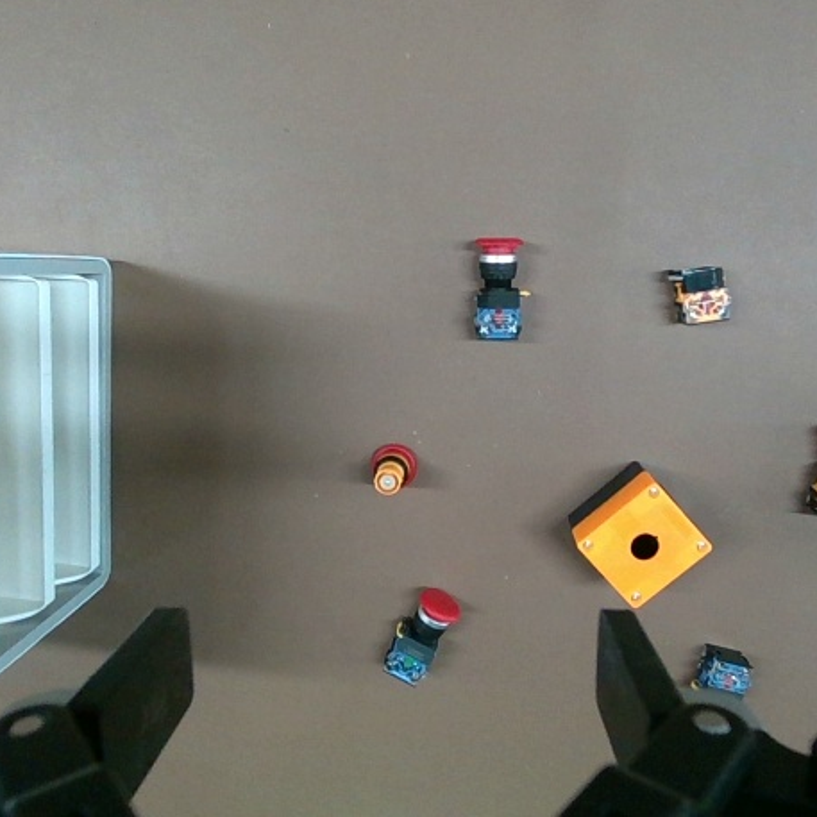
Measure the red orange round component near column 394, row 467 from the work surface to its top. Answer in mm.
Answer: 45 millimeters
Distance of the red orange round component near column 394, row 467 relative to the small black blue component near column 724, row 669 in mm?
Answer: 329 millimeters
